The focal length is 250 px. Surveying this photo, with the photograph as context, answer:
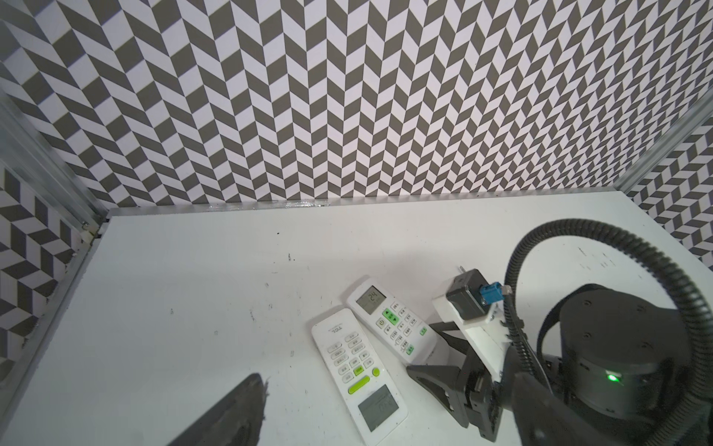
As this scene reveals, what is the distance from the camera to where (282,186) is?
44.8cm

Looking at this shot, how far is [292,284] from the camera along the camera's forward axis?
0.36 meters

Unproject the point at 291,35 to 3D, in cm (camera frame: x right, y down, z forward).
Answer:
(-11.0, -23.3, 30.2)

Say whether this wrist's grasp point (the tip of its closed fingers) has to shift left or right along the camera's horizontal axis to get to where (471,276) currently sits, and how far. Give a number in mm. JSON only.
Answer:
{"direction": "right", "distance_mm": 81}

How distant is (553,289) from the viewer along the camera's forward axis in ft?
1.45

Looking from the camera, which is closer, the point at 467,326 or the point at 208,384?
the point at 467,326

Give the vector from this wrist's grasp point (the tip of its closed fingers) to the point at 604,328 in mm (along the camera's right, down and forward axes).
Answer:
(149, 3, 73)

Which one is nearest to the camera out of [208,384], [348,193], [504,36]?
[208,384]

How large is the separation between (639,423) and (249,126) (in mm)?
493

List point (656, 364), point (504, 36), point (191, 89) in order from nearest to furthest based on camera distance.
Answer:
point (656, 364)
point (191, 89)
point (504, 36)

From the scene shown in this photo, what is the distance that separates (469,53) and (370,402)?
454 mm

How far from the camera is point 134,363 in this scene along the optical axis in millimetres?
268

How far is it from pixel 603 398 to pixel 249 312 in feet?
1.16

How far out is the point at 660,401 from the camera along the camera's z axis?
153 millimetres

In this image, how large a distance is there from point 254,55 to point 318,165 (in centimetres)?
16.3

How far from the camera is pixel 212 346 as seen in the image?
0.951 ft

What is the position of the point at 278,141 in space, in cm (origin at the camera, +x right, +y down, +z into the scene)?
(-16.1, -14.6, 38.9)

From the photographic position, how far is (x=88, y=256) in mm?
331

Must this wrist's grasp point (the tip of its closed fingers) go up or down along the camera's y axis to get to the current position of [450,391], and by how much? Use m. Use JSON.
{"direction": "down", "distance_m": 0.084}

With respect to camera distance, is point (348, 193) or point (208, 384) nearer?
point (208, 384)

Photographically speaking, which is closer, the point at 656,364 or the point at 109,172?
the point at 656,364

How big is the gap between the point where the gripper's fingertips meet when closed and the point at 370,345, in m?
0.23

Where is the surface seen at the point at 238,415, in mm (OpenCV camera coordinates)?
(-42, 47, 72)

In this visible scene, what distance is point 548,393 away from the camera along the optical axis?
0.08 metres

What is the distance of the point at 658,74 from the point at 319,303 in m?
0.72

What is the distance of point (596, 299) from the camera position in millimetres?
184

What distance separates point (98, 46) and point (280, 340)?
0.36 meters
